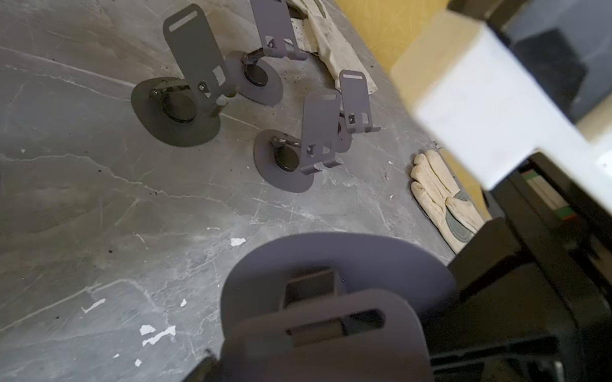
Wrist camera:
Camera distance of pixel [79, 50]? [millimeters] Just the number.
352
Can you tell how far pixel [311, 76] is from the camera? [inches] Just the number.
21.5
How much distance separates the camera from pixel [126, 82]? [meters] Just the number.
0.363
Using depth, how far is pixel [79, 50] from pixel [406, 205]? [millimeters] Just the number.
438
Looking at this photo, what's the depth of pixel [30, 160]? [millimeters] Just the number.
287
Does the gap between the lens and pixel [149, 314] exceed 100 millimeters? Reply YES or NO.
YES.
